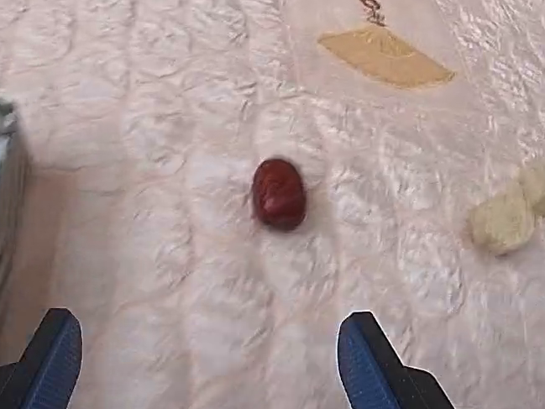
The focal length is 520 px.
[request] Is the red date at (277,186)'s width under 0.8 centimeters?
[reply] nope
